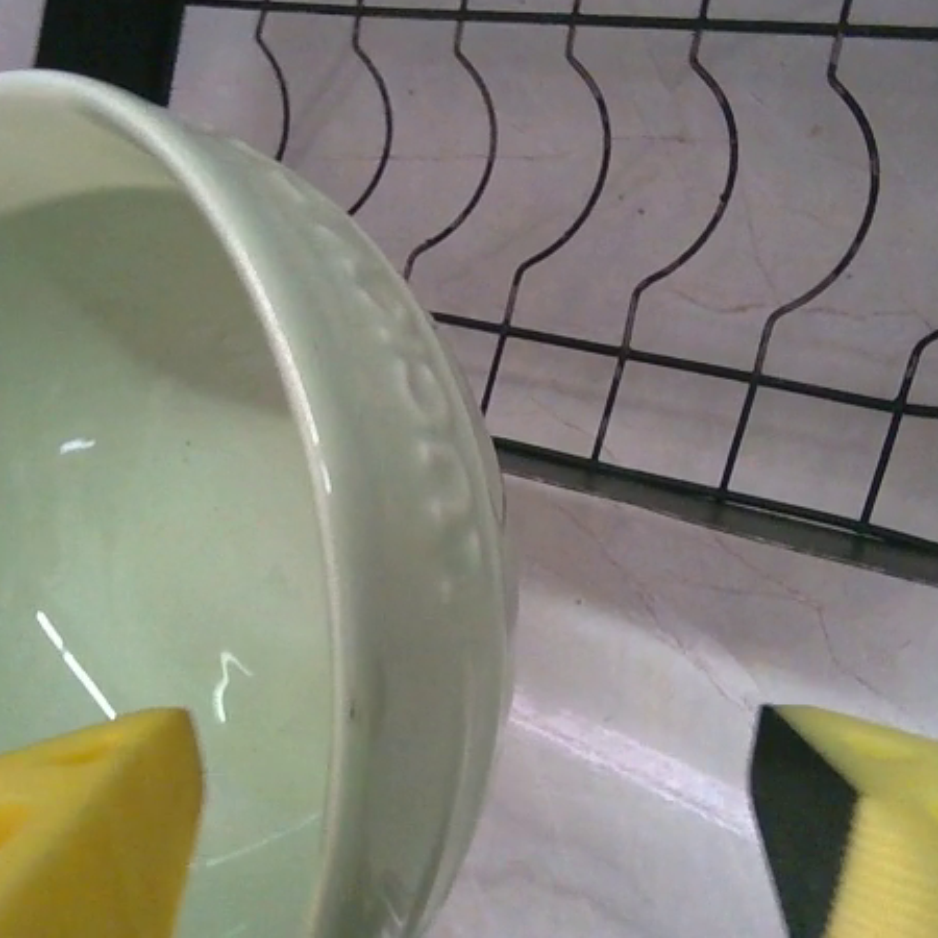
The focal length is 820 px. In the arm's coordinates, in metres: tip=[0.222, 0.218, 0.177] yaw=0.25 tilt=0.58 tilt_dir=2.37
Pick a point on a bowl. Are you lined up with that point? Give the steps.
Bowl: pixel (151, 449)
Spot straight below the gripper: (476, 749)
Offset right in the image ~ -0.082 m
Offset up in the image ~ 0.036 m
Image right, in the arm's axes = (cos(yaw), sin(yaw)) = (cos(0.25), sin(0.25)) = (0.969, 0.247)
Image up, in the arm's axes = (-sin(yaw), cos(yaw)) = (-0.247, 0.969)
Move = offset right * image right + offset up * image up = -0.082 * (0.969, 0.247) + 0.036 * (-0.247, 0.969) = (-0.088, 0.015) m
Target = tip + move = (0.222, 0.218) + (-0.088, 0.015) = (0.134, 0.233) m
Distance to move = sqrt((-0.088)**2 + 0.015**2) = 0.089 m
Lined up (within 0.02 m)? 0.089 >= 0.02, so no
